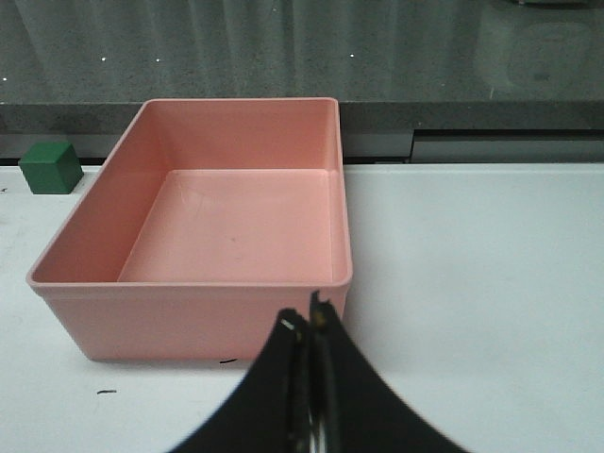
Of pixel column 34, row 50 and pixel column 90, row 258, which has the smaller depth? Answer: pixel column 90, row 258
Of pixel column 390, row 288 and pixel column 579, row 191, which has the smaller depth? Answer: pixel column 390, row 288
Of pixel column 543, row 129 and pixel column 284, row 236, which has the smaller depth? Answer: pixel column 284, row 236
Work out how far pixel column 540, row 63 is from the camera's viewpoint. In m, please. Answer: 0.675 m
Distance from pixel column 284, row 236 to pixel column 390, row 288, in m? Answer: 0.133 m
